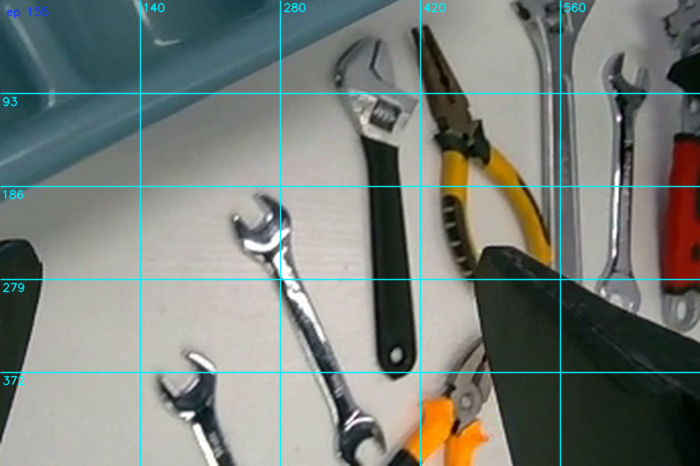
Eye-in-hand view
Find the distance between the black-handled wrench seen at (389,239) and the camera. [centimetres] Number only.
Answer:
44.1
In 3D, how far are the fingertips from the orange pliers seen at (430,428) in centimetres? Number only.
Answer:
31.6
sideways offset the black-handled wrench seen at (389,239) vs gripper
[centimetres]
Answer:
6.1 right
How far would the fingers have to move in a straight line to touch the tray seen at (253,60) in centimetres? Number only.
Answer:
19.0
